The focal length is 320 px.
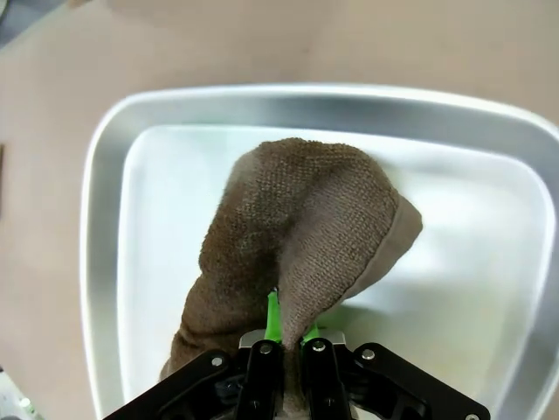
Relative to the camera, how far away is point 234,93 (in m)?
0.149

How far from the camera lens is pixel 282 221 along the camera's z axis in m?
0.117

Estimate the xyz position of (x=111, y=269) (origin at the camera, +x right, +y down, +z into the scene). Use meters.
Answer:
(-0.123, 0.039, 0.209)

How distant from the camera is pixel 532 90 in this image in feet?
0.377

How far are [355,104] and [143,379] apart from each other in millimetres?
240

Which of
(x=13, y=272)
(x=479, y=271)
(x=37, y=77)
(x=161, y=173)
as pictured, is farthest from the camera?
(x=13, y=272)

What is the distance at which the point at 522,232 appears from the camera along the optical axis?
0.395ft

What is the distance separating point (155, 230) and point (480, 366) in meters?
0.209

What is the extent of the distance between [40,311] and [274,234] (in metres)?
0.337

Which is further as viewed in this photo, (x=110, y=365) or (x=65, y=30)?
(x=65, y=30)

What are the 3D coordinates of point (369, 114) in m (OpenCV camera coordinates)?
(0.040, -0.046, 0.135)

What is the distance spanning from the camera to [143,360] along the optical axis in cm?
21.1

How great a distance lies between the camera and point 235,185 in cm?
11.6

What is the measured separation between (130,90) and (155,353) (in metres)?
0.194

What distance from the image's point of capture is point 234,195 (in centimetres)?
11.6

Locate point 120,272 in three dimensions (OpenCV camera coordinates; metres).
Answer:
(-0.117, 0.041, 0.212)

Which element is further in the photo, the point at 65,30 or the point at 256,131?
the point at 65,30

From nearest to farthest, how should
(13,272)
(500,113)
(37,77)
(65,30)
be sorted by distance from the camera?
(500,113) → (65,30) → (37,77) → (13,272)

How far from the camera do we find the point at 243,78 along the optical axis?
6.82 inches

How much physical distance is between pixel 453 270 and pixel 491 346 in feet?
0.155

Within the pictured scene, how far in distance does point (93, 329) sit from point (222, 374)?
6.83 inches

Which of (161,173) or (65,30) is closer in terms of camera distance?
(161,173)

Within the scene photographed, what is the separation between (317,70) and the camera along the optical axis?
157 mm
